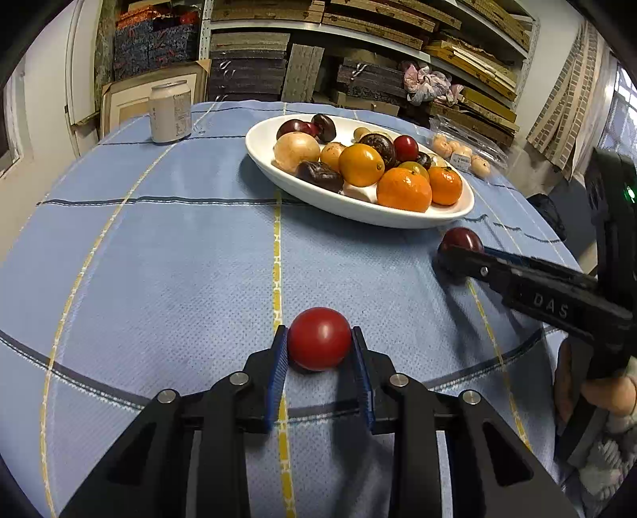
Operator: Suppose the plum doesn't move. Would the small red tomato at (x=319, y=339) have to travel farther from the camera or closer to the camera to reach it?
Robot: Farther.
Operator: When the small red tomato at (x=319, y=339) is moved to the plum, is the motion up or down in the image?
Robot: Up.
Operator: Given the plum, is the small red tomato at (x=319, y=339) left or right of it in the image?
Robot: Left.
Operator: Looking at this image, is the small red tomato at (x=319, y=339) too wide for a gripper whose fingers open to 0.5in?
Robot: Yes.
